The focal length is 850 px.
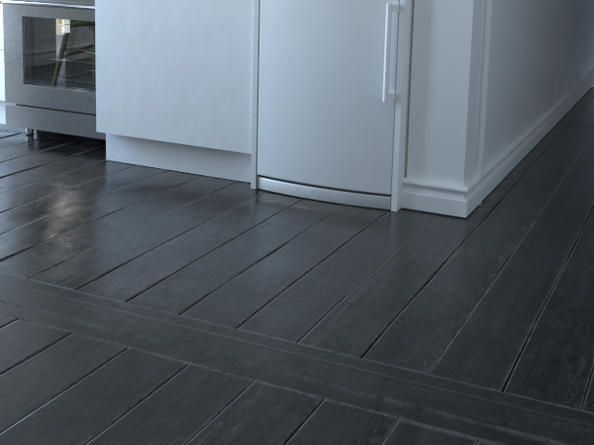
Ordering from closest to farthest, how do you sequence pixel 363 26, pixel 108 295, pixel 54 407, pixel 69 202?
1. pixel 54 407
2. pixel 108 295
3. pixel 363 26
4. pixel 69 202

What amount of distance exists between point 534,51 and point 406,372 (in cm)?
252

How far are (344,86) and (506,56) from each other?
83 centimetres

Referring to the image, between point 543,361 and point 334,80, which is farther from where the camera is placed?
point 334,80

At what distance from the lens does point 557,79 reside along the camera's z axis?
15.8ft

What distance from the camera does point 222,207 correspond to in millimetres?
3227

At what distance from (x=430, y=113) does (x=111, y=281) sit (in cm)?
130

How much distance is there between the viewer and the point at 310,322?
2.30m

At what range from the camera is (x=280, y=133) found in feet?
10.9

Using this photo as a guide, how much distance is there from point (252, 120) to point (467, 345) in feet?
4.97

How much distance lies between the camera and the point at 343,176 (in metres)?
3.24

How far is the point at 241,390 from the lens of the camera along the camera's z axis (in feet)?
6.47

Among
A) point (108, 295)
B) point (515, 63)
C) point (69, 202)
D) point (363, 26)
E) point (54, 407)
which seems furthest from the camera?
point (515, 63)

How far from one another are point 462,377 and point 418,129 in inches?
51.7

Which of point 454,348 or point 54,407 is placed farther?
point 454,348

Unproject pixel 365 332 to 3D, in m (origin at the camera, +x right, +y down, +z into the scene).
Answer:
(0.18, 0.28, 2.25)

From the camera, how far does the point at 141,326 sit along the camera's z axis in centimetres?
226

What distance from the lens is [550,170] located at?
3823 mm

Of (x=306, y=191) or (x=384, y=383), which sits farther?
(x=306, y=191)

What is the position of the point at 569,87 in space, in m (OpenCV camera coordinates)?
(1.74, -0.85, 5.28)

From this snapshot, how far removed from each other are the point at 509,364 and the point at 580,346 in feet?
0.73

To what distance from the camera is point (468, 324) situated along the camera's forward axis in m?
2.30

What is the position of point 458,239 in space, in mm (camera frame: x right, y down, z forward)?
(554, 58, 2926)
